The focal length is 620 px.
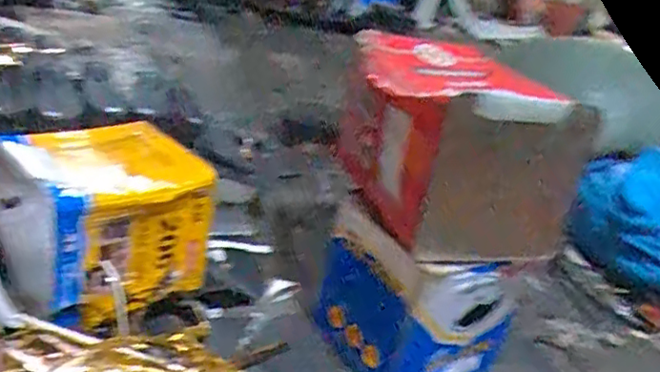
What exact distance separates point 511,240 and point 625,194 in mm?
606

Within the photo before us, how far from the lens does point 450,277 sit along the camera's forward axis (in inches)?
33.63

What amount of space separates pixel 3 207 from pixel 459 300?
0.68m

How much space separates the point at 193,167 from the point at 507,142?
1.787ft

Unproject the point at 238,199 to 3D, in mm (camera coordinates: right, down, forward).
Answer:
(-192, 29, 1306)

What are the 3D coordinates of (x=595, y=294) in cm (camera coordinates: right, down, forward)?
(55.8, 22.7, 130.2)

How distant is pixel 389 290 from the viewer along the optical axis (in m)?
0.92

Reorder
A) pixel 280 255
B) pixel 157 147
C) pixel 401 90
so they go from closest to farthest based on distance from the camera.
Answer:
pixel 401 90 → pixel 157 147 → pixel 280 255

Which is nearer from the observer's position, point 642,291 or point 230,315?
point 230,315

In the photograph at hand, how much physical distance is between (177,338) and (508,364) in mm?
536

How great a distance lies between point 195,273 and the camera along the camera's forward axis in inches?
39.69

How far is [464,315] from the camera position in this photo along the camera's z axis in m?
0.90

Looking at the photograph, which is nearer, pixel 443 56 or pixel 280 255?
pixel 443 56

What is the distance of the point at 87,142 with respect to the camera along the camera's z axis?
97.3 cm

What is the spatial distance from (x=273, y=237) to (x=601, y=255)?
2.291 feet

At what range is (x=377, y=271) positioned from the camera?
0.92 m

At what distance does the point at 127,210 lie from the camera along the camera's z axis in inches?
33.67

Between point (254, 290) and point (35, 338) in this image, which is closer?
point (35, 338)

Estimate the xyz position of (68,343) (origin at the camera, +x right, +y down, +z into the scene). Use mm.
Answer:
(-344, 207, 814)

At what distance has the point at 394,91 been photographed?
0.92 metres

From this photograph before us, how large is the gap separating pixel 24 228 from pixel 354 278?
0.49 meters

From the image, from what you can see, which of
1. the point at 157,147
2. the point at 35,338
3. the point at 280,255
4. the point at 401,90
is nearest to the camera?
the point at 35,338

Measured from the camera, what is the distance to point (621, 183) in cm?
137.7
